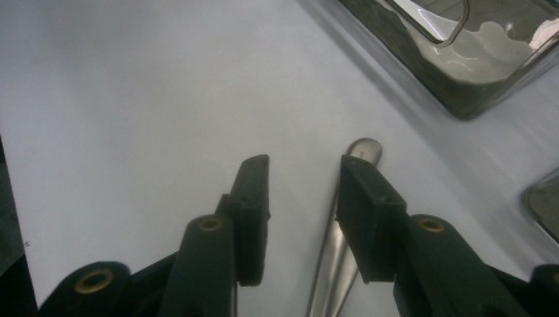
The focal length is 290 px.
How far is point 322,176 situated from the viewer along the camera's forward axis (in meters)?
0.162

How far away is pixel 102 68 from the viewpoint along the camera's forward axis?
20.4 cm

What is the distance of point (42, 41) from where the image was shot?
0.218m

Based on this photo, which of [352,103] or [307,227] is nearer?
[307,227]

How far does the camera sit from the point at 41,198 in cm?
17.0

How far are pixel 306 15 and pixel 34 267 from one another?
230 mm

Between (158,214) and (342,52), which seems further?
(342,52)

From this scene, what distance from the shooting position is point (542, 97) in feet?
0.554

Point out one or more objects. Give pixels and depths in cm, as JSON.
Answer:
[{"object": "metal utensil", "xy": [336, 263], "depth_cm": 14.3}]

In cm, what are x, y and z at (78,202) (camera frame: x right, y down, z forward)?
(-11.8, 2.6, 16.8)

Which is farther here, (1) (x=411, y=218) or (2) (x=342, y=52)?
(2) (x=342, y=52)

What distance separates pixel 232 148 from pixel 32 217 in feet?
0.405

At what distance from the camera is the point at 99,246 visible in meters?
0.157

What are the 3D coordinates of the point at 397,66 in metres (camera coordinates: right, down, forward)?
(0.077, -0.059, 0.185)

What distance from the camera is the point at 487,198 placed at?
0.150m

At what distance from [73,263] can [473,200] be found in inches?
8.59

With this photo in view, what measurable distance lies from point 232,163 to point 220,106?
0.040 metres

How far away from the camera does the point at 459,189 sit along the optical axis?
0.153 m
